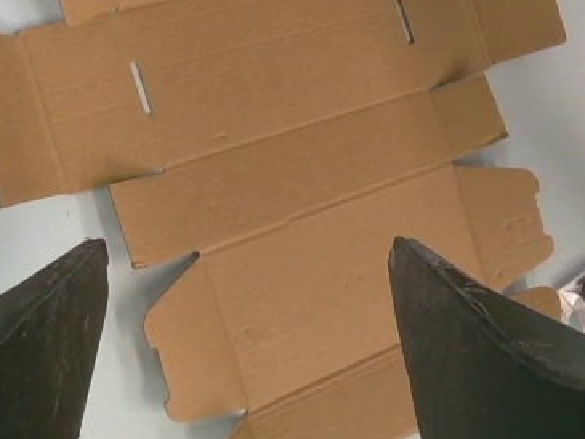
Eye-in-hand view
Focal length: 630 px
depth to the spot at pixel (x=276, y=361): 35.6 cm
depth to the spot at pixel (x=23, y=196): 29.8 cm
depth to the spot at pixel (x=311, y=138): 36.3 cm
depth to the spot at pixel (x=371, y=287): 37.6 cm
